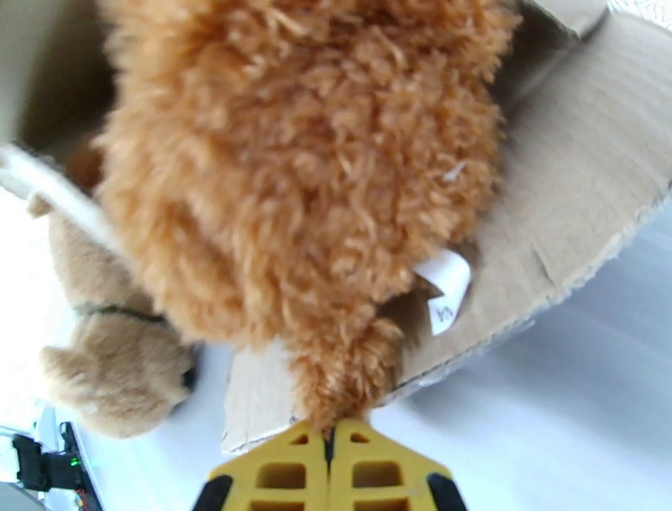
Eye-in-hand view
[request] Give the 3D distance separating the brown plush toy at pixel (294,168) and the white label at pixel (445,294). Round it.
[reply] roughly 5 centimeters
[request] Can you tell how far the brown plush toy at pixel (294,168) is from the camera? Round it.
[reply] roughly 7 centimeters
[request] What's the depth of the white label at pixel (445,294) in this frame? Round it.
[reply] roughly 8 centimeters
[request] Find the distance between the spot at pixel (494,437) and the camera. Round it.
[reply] roughly 13 centimeters
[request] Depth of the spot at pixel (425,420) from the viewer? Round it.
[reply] roughly 15 centimeters
